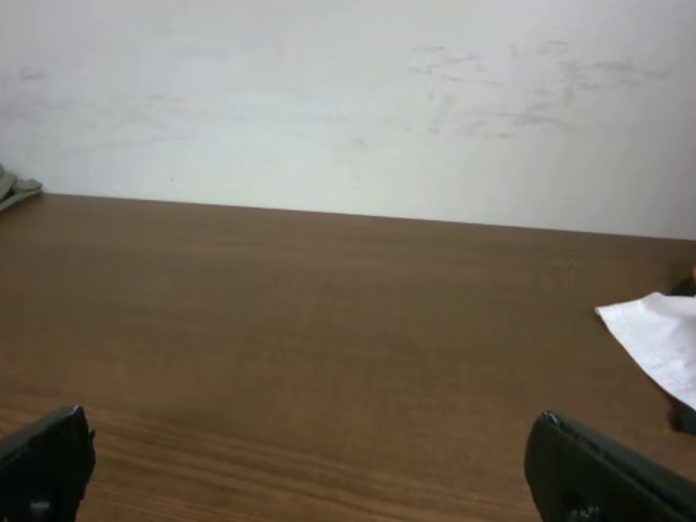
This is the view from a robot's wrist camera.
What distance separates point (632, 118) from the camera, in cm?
It's roughly 54.4 cm from the lens.
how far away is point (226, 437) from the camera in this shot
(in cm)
I'd estimate 30.9 cm.
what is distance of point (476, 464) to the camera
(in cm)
That's 30.1 cm.
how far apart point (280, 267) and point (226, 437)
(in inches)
Somewhere around 9.1 in.
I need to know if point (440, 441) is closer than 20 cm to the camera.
no
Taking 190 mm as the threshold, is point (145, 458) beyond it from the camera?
yes
